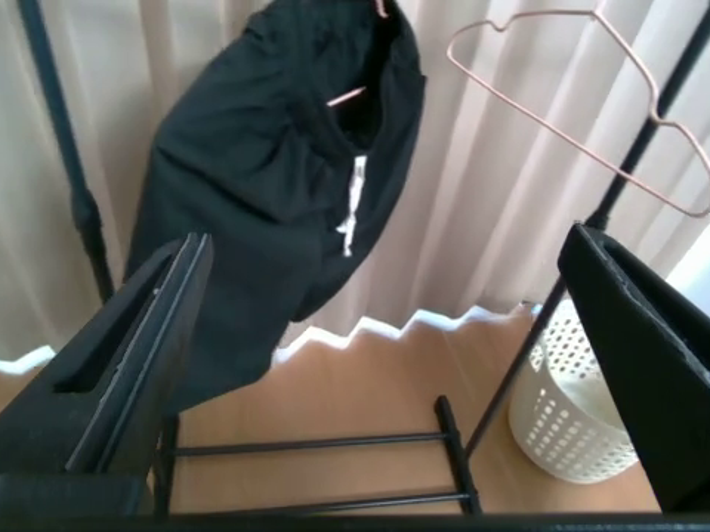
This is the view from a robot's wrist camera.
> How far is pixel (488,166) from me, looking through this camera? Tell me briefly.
Looks like 1265 millimetres.
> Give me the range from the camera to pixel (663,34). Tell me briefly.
Depth: 1083 millimetres.
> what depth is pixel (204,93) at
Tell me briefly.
Roughly 447 millimetres from the viewpoint.
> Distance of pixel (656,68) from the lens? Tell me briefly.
I'd say 1119 millimetres.
